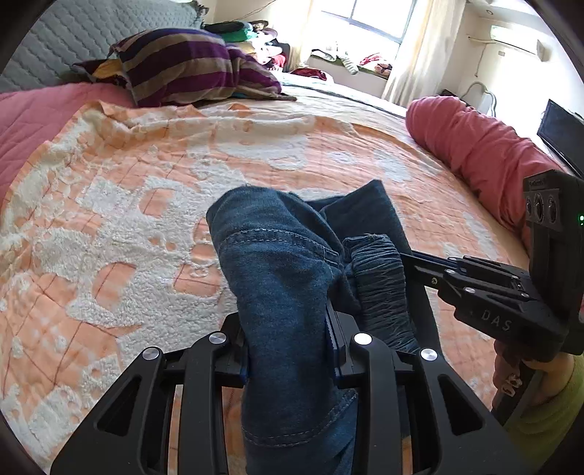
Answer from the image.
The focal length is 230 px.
**Question:** Camera-wise, the surface at (139, 380) or the surface at (105, 231), which is closer?
**Answer:** the surface at (139, 380)

**Question:** Find the depth of the surface at (230, 200).
**Answer:** 12.6 centimetres

**Question:** Which would the camera see as farther away: the gathered waistband at (380, 285) or the striped pillow at (190, 66)?
**Answer:** the striped pillow

**Question:** Which is the more distant of the pants at (277, 278) and the blanket at (110, 219)?
**Answer:** the blanket

**Question:** Depth of the surface at (180, 224) from the viewer?
**Answer:** 24.1 centimetres

